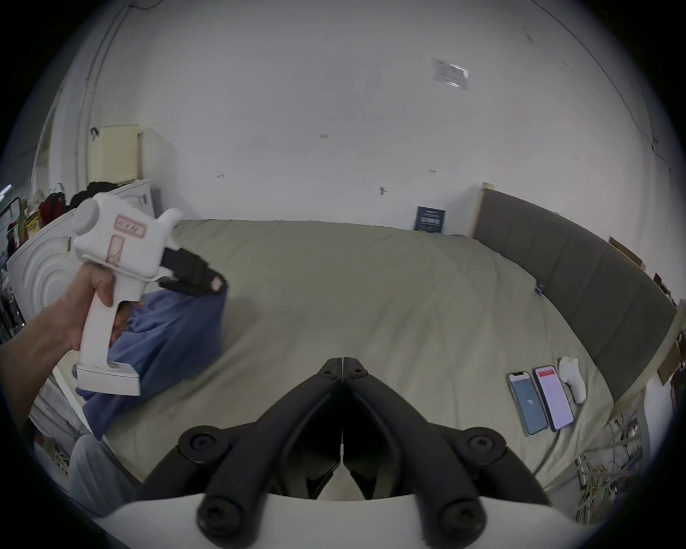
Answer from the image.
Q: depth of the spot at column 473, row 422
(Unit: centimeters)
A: Looks like 22.1cm.
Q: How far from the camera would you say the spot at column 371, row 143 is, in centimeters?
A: I'd estimate 91.7cm.
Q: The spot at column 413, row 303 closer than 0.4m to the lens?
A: No
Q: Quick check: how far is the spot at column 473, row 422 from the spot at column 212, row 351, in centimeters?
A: It comes to 44.6cm.
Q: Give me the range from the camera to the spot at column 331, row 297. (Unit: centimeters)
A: Roughly 47.9cm from the viewpoint.
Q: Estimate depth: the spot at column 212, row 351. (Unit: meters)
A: It's about 0.281m away.
